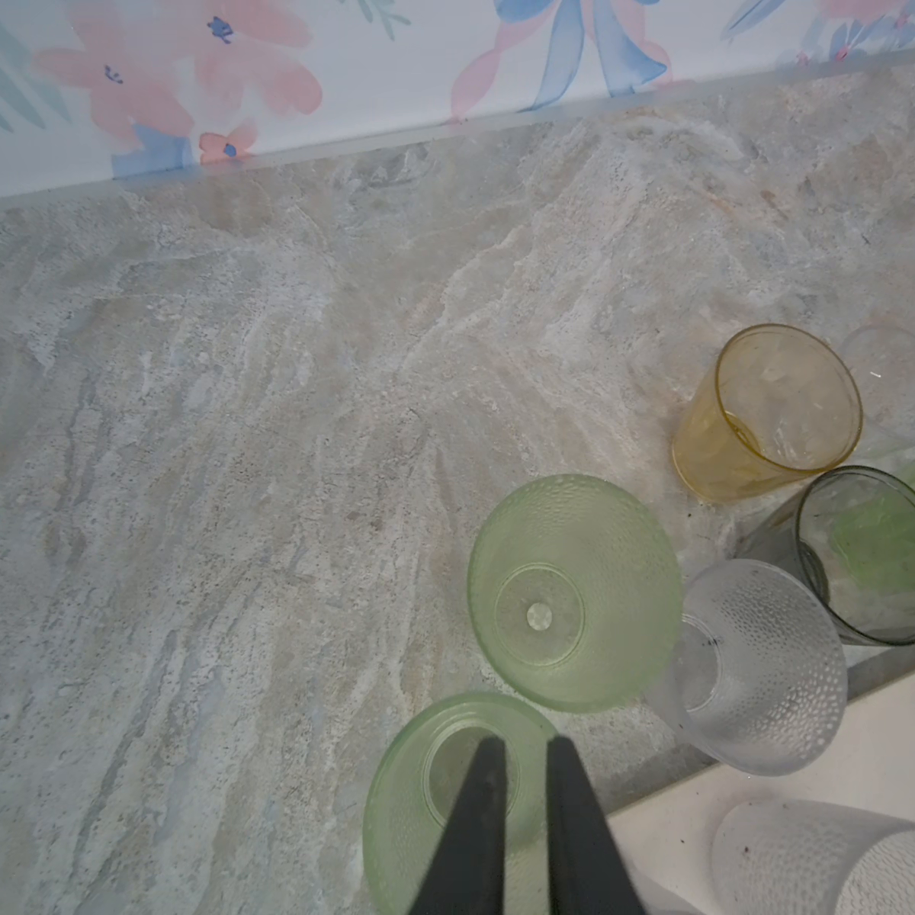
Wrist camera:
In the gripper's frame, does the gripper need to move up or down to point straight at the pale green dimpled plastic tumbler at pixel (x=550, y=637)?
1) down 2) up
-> 1) down
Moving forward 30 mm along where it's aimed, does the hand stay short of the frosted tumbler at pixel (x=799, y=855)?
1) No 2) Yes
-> 2) Yes
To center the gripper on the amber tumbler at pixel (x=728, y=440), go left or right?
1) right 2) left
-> 1) right
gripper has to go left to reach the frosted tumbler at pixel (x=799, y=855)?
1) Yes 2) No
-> 2) No
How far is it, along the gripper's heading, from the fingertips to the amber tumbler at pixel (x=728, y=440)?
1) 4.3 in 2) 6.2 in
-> 2) 6.2 in
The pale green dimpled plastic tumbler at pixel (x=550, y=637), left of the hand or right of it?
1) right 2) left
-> 1) right
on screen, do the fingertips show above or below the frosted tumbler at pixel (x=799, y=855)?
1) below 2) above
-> 2) above
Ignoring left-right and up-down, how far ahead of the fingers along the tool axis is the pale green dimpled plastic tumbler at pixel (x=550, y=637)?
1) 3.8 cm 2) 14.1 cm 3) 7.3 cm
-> 2) 14.1 cm
